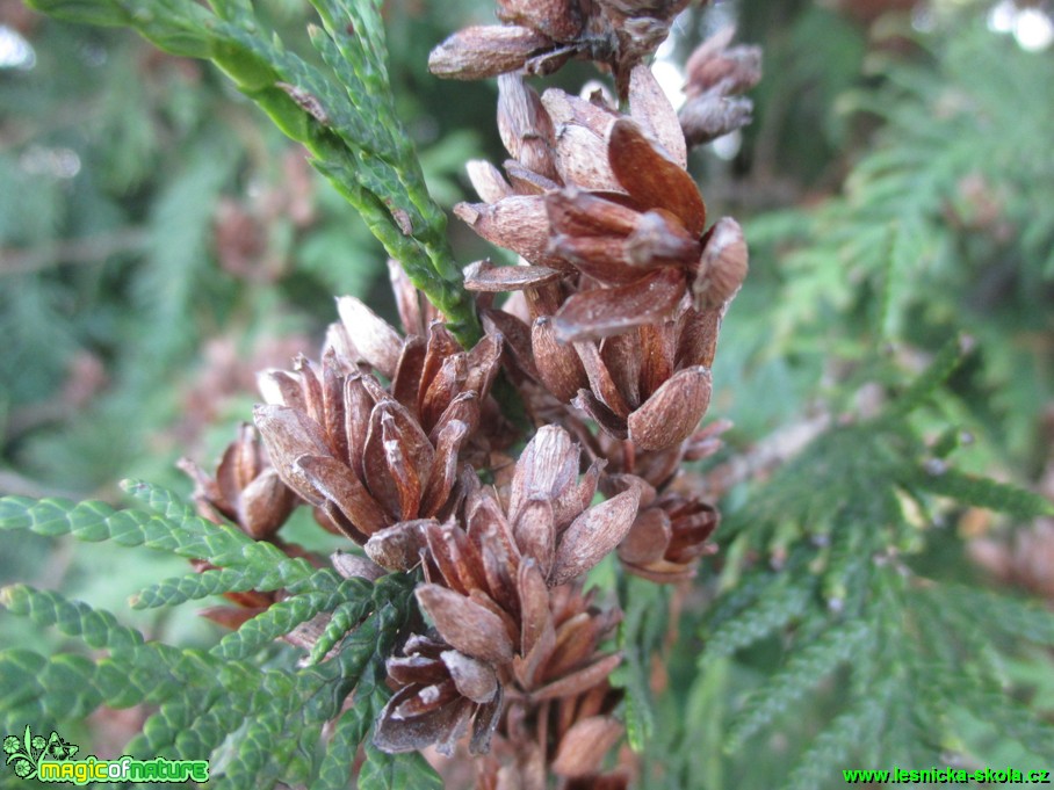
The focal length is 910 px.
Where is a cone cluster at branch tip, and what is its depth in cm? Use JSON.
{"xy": [572, 383], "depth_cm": 5.6}
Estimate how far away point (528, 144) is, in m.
0.058
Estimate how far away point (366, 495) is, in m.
0.056
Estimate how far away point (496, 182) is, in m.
0.059
